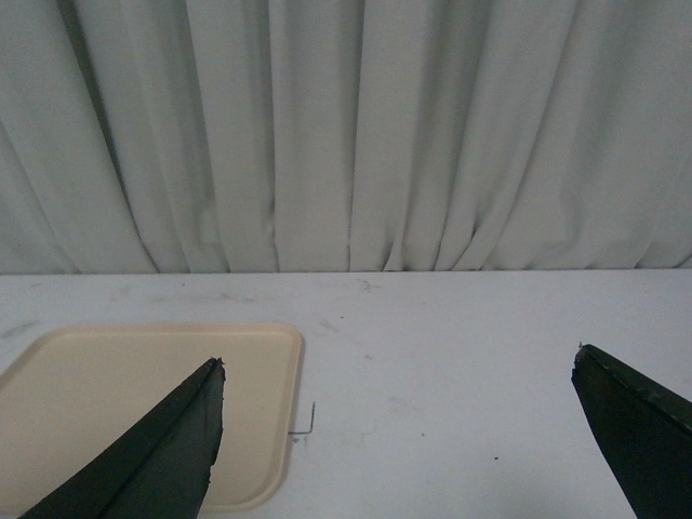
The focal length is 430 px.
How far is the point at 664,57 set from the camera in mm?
443

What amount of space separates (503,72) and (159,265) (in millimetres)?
505

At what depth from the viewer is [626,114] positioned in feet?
1.569

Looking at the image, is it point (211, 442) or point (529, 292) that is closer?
point (211, 442)

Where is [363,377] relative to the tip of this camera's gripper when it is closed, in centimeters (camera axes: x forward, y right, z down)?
(35.2, 1.0, 9.7)

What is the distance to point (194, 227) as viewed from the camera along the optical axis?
1.860ft

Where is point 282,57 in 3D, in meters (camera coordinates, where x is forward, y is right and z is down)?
(0.436, -0.065, -0.211)

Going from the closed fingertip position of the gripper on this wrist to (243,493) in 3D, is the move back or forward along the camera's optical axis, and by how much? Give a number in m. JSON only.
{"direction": "forward", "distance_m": 0.242}

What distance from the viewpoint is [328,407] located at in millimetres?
419

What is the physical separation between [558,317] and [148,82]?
1.785 feet

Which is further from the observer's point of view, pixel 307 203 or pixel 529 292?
pixel 529 292

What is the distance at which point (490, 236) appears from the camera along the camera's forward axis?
57.2 cm

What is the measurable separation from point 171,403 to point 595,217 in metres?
0.602

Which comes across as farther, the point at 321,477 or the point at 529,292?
the point at 529,292

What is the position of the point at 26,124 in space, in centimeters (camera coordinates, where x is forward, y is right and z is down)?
(47.5, -35.7, -15.6)

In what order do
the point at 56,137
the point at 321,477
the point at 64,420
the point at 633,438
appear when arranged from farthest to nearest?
the point at 56,137 → the point at 64,420 → the point at 321,477 → the point at 633,438

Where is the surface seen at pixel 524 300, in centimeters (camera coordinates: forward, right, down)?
(56.8, 23.6, 4.7)

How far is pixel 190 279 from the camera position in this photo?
2.012 feet

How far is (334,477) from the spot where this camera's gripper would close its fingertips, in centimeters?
30.0

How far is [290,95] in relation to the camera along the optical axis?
46.0cm

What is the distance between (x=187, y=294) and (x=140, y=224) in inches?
4.40

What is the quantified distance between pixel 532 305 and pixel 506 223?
0.369ft

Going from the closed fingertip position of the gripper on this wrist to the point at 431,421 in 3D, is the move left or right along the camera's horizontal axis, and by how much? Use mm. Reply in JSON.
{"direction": "right", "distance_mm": 73}

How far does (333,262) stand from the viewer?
611 mm

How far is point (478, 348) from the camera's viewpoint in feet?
1.606

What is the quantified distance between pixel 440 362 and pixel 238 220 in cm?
30.5

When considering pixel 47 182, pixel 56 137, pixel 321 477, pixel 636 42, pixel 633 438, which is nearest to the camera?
pixel 633 438
